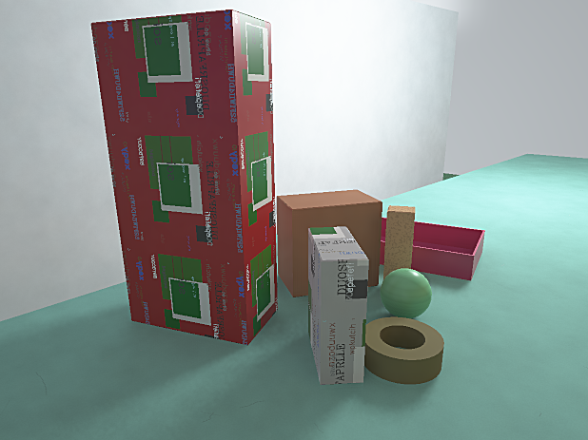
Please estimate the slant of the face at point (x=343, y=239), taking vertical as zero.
Approx. 90°
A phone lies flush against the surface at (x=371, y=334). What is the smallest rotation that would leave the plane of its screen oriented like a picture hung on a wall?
Approx. 90°
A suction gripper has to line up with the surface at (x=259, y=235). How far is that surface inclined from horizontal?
Approx. 90°
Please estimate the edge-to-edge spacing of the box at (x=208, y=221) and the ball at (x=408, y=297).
Approx. 9cm
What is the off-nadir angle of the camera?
Approx. 74°
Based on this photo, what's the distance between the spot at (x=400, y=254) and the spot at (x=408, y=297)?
Approx. 7cm
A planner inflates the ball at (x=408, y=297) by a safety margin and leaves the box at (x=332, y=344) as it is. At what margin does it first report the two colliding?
Approx. 4cm
